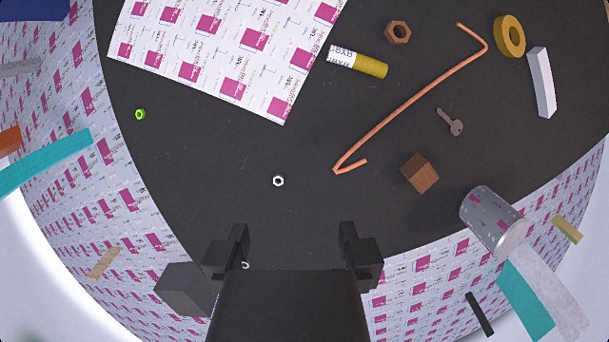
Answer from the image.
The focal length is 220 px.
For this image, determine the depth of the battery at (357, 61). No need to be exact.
It's about 199 millimetres away.
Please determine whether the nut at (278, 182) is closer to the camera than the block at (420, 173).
No.
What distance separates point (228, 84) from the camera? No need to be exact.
223 millimetres from the camera.
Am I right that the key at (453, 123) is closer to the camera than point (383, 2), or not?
No.
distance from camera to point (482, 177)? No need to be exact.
It's roughly 274 millimetres from the lens.
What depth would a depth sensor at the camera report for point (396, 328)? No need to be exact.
Depth: 1790 millimetres.
